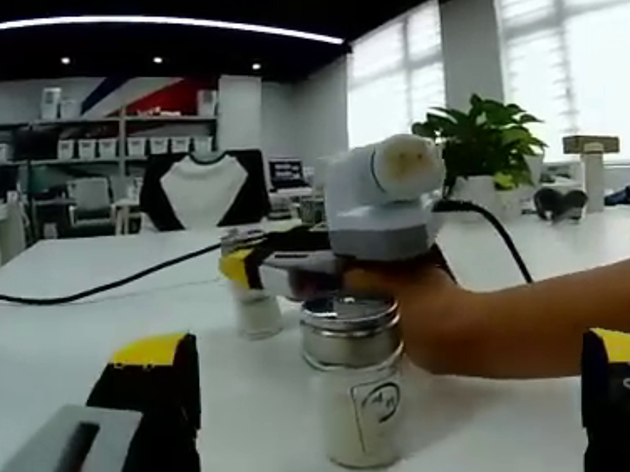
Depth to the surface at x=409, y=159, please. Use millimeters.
About 182 mm

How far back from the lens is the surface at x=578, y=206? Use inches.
About 26.8 in

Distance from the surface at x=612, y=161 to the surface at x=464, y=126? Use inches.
About 64.3 in

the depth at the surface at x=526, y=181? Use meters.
About 0.924 m

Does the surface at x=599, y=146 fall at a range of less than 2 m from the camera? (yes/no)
Yes

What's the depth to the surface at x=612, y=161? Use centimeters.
About 161.3 cm

